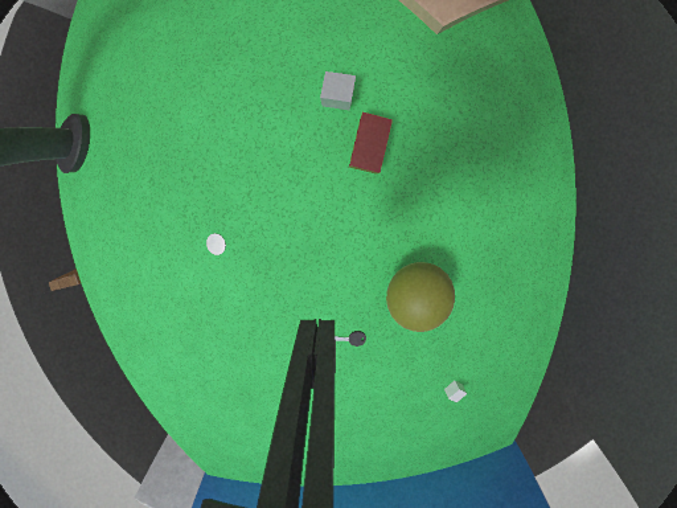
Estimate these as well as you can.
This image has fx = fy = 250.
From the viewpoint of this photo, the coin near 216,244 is 25.0 cm away.
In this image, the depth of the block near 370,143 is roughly 20.0 cm.
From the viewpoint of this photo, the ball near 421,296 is 20.0 cm away.
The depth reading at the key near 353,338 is 27.9 cm.
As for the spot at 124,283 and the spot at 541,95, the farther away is the spot at 124,283.
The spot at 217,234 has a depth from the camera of 24.7 cm.
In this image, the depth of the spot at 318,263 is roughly 25.8 cm.
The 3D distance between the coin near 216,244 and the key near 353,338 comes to 18.4 cm.
